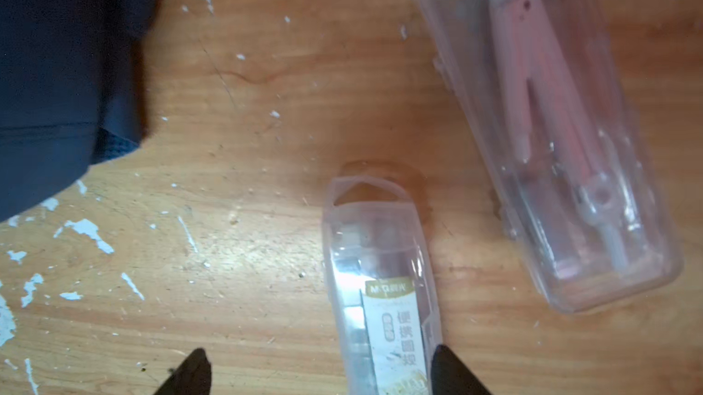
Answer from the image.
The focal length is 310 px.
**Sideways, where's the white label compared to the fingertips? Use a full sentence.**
The left/right gap between the gripper fingers and the white label measures 1.2 inches to the right.

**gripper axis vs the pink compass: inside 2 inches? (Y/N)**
N

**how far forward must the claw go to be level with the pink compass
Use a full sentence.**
In the pointing direction, the distance still to close between the jaws and the pink compass is 1.8 inches.

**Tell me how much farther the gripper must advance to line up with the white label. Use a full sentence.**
In the gripper's forward direction, the gap from the tips to the white label measures 1.3 inches.

